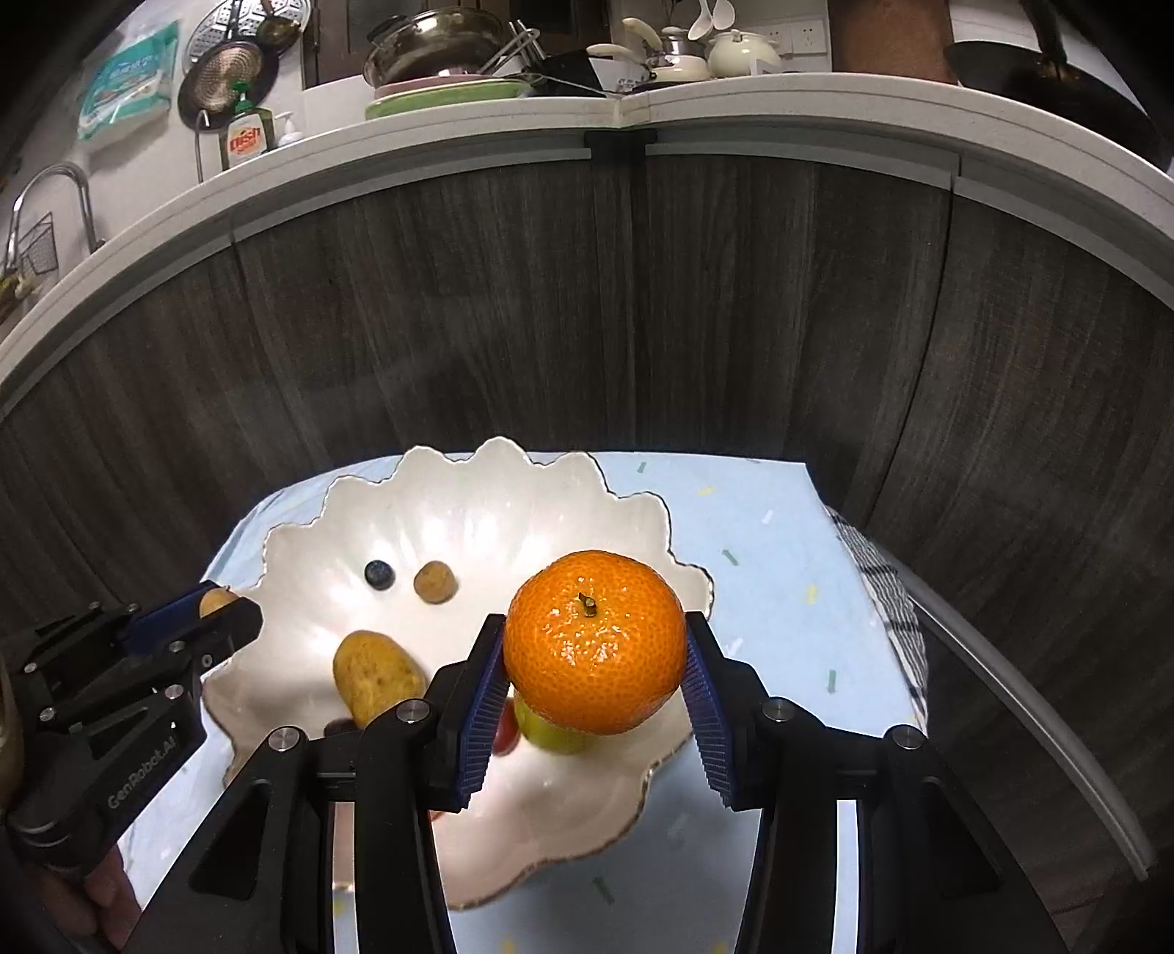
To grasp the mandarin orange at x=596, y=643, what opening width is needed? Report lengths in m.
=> Approx. 0.042 metres.
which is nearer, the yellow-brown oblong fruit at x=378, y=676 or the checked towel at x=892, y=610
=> The yellow-brown oblong fruit.
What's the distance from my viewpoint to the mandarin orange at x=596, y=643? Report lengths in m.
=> Approx. 0.090 metres.
